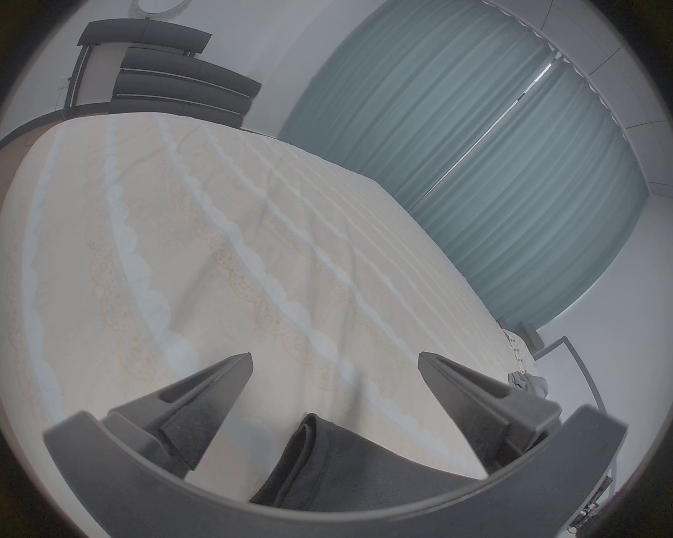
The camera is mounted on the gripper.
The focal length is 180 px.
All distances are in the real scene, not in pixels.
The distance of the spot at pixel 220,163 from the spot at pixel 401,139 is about 61.3 in.
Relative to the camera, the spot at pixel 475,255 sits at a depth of 49.9 in.
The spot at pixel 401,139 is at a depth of 48.7 in.
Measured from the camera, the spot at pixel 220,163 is 7.3 in away.
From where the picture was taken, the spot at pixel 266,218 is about 7.0 in away.
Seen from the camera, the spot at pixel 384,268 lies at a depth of 11.0 in.
